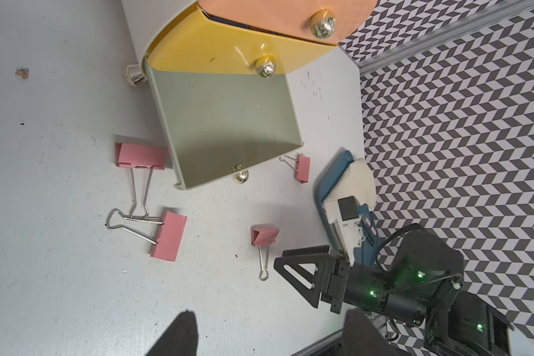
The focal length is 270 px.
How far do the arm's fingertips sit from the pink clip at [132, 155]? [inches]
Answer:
My estimate: 10.1 inches.
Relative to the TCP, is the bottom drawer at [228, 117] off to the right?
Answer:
no
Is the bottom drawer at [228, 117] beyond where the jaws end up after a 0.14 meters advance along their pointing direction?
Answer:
yes
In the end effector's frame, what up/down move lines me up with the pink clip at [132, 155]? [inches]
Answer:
It's 1.6 inches down in the gripper's frame.
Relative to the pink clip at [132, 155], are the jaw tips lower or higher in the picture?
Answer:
In the picture, the jaw tips appear lower than the pink clip at [132, 155].
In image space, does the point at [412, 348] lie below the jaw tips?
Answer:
Yes.
